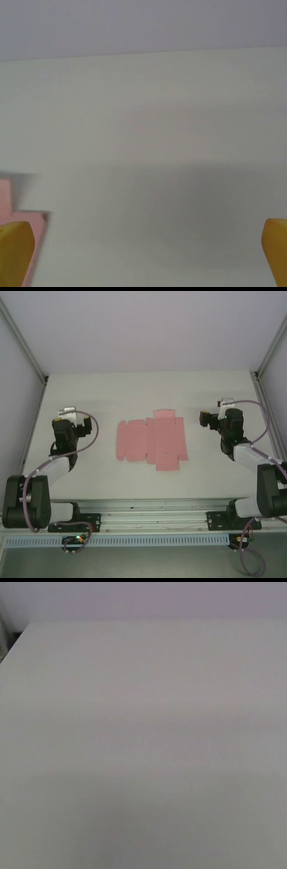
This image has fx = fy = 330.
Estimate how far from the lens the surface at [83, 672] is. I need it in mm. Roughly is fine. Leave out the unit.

406

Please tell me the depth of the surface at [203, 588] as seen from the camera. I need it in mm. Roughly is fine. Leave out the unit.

443

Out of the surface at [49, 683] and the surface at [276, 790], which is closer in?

surface at [276, 790]

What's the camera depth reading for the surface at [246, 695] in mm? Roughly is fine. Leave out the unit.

358

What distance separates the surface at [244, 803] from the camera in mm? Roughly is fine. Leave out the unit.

267

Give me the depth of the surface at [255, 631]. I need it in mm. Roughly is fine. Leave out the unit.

448

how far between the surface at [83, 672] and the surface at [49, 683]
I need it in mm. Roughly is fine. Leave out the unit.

43

